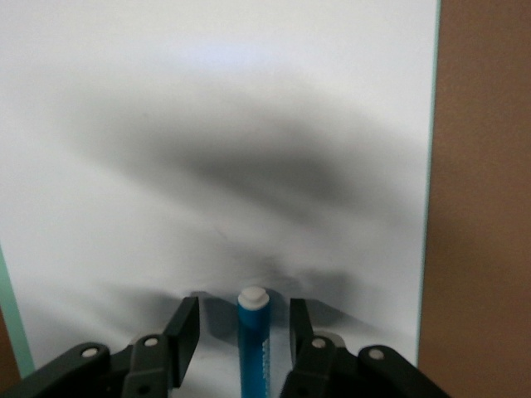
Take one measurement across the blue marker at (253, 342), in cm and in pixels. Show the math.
Real span: about 1.5 cm
Edges: (238, 342), (269, 342)
Span in pixels = 269 - 238 = 31 px
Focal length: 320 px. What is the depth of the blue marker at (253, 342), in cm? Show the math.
Depth = focal length * real span / span in pixels = 320 * 1.5 / 31 = 15.5 cm
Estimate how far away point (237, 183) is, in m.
0.149
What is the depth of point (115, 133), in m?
0.146
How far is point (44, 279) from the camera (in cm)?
16.6
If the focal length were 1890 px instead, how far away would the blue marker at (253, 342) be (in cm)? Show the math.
Depth = focal length * real span / span in pixels = 1890 * 1.5 / 31 = 91.5 cm
